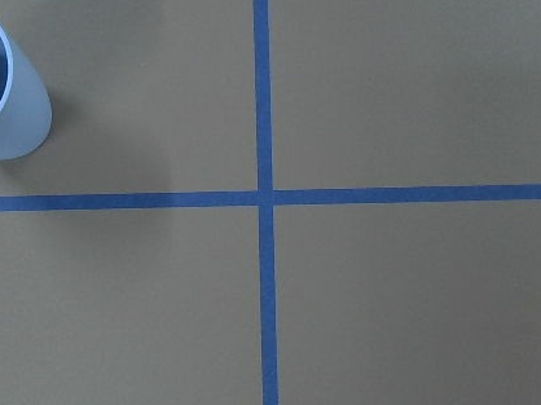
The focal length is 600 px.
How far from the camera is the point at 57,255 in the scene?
1.290 ft

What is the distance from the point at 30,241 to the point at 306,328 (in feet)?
0.634

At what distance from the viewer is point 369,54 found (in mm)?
415

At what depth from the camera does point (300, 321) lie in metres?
0.398

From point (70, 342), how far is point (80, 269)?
4.9 centimetres

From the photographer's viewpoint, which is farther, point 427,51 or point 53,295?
point 427,51

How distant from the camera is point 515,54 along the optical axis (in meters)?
0.419

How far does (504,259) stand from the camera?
1.339 feet

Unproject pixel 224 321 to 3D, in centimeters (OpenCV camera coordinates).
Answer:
(-3.0, 7.9, 39.5)

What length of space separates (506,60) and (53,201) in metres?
0.318

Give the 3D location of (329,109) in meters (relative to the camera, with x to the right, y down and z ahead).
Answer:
(0.039, -0.062, 0.410)

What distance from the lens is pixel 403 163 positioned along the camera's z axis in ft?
1.344

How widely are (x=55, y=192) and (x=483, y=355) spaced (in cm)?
30.3

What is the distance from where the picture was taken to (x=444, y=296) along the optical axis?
15.91 inches

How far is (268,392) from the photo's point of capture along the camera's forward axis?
39.3 cm

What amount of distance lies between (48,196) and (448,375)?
290 millimetres

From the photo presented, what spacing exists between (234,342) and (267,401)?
0.145 feet

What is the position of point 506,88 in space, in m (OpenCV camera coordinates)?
(0.156, -0.076, 0.417)

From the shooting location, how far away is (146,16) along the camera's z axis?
16.12 inches
